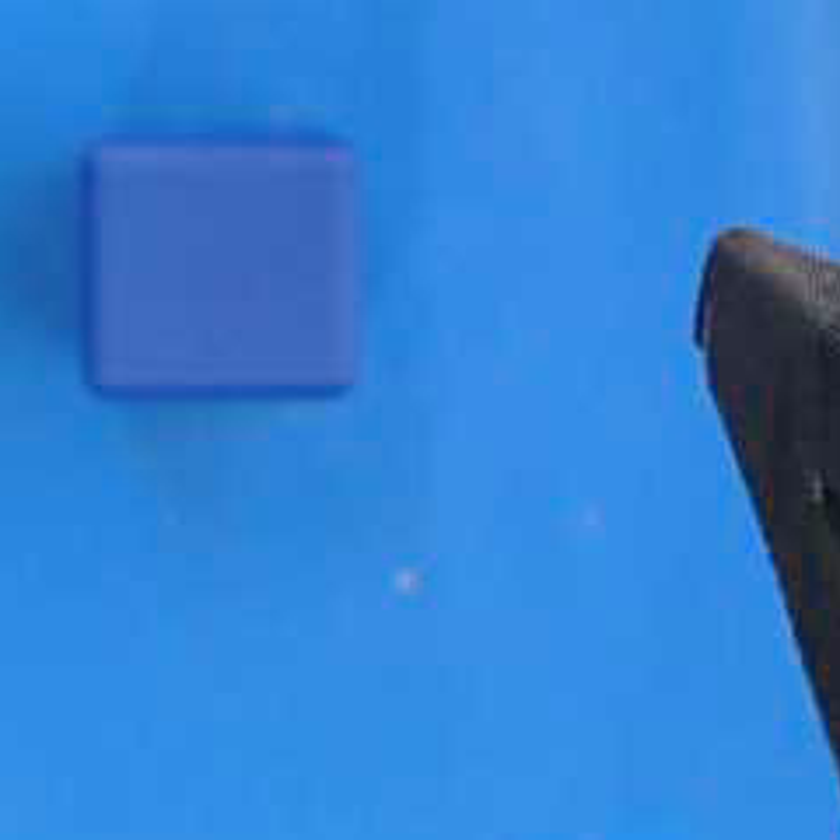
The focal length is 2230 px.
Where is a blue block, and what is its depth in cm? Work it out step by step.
Location: (225, 267)
Edges: (85, 266), (358, 266)
Size in the image = 358 - 85 = 273 px
Physical size ≈ 3.8 cm
Depth = focal length · physical size / size in the image = 2230 · 3.8 / 273 = 31.0 cm
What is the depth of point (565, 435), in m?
0.360
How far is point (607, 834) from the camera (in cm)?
36.4
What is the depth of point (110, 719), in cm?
35.9
